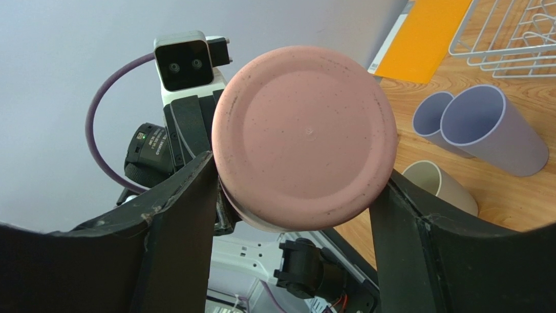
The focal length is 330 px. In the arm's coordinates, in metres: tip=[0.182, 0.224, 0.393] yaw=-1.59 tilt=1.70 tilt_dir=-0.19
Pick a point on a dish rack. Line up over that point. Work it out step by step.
Dish rack: at (536, 48)
Where the gripper would land: below the picture
Offset right in the picture ~ 0.126 m
Offset up in the picture ~ 0.299 m
Picture right, in the arm's axes = (cos(yaw), sin(yaw)) = (cos(-1.59), sin(-1.59)) = (-0.019, -1.000)
Picture up, in the arm's axes = (-sin(yaw), cos(yaw)) = (1.000, -0.019)
Move = offset right * picture right + offset up * picture up = 0.126 * (-0.019, -1.000) + 0.299 * (1.000, -0.019) = (0.297, -0.132) m
Target = tip + move = (0.182, 0.224) + (0.297, -0.132) = (0.479, 0.092) m
Distance to move = sqrt(0.297**2 + (-0.132)**2) = 0.325 m
Lined up before moving (within 0.02 m)? 0.325 >= 0.02, so no
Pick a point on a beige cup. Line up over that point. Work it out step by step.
Beige cup: at (422, 172)
Where the gripper would land: below the picture
Offset right in the picture ~ -0.090 m
Offset up in the picture ~ 0.239 m
Picture right, in the arm's axes = (cos(yaw), sin(yaw)) = (cos(-1.59), sin(-1.59)) = (-0.019, -1.000)
Picture up, in the arm's axes = (-sin(yaw), cos(yaw)) = (1.000, -0.019)
Move = offset right * picture right + offset up * picture up = -0.090 * (-0.019, -1.000) + 0.239 * (1.000, -0.019) = (0.241, 0.085) m
Target = tip + move = (0.182, 0.224) + (0.241, 0.085) = (0.423, 0.309) m
Distance to move = sqrt(0.241**2 + 0.085**2) = 0.256 m
Lined up before moving (within 0.02 m)? 0.256 >= 0.02, so no
